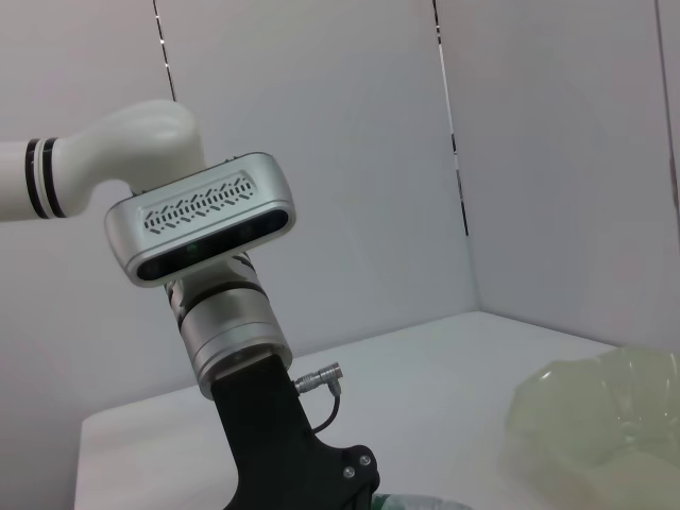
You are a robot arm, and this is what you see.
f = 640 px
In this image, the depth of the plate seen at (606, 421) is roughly 21 inches.
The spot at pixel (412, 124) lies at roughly 38 inches from the camera.
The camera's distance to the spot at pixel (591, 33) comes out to 28 inches.
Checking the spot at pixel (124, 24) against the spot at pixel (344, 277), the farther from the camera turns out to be the spot at pixel (344, 277).
